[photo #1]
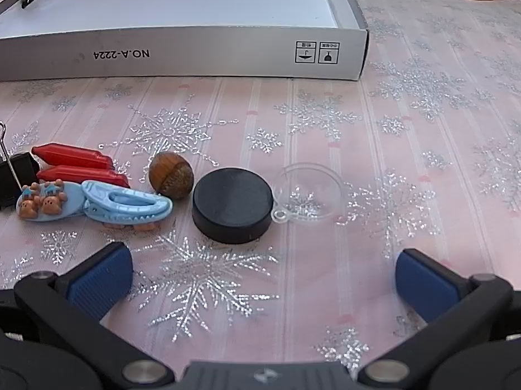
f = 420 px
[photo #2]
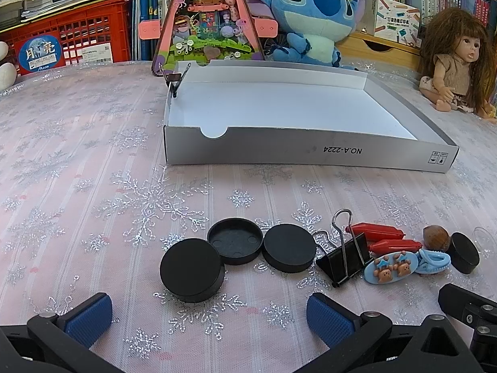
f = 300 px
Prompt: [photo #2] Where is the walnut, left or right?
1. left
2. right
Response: 2

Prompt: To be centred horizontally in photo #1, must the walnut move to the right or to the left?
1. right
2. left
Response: 1

